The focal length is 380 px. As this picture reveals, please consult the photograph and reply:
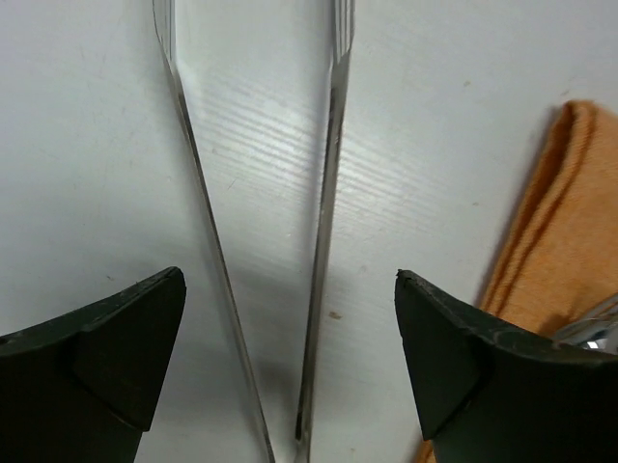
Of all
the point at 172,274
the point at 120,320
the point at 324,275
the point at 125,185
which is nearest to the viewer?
the point at 120,320

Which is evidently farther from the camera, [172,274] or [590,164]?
[590,164]

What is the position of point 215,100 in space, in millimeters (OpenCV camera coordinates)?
(-42, -66, 186)

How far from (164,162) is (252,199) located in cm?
4.6

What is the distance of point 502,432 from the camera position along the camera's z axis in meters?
0.07

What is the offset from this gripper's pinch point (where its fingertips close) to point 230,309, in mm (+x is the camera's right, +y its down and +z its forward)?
(-31, 21, 45)

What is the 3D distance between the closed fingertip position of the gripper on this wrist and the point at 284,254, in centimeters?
4.8

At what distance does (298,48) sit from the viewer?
0.19 meters

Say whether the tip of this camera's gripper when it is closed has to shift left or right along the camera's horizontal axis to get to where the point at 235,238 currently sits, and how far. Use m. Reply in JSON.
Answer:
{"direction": "left", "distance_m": 0.028}

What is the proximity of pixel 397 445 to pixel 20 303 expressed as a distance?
0.21 metres

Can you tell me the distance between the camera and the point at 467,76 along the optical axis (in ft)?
0.68

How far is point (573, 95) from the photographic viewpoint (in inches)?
8.67

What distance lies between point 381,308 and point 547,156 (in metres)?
0.12

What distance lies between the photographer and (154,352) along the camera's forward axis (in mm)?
121

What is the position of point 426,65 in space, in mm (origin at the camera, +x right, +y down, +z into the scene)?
(68, -92, 204)

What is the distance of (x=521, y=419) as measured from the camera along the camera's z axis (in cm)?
6.3

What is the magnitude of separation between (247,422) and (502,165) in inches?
7.90

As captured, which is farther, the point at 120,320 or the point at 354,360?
the point at 354,360

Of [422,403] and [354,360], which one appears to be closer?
[422,403]

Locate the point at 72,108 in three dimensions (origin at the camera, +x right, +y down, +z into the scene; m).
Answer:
(-0.107, -0.059, 0.175)

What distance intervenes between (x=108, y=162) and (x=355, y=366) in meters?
0.16

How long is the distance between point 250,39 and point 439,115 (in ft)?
0.35

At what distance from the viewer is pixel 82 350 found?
83 mm

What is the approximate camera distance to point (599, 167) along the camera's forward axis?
21.0cm

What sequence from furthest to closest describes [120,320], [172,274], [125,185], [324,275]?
[324,275]
[125,185]
[172,274]
[120,320]

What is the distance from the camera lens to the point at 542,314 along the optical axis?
8.35 inches

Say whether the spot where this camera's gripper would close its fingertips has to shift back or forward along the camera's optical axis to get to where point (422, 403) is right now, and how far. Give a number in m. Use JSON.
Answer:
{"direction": "back", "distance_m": 0.035}
